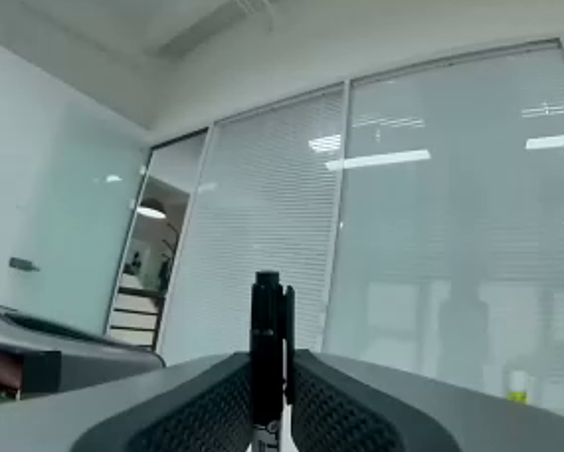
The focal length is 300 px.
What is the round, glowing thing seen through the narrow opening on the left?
A hanging lamp.
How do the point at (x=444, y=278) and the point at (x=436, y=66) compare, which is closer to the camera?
point at (x=444, y=278)
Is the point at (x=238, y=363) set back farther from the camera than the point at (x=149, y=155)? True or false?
False
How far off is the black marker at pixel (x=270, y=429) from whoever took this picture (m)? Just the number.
0.100
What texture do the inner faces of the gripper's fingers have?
They're covered in a fine pattern of small raised bumps.
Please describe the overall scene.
A gripper with two dark fingers is holding a slim black pen-like object upright, in a room seen from a low, tilted angle. Behind it are tall glass panels with blinds and reflections of ceiling lights. On the left, a frosted glass door stands beside an opening into another space.
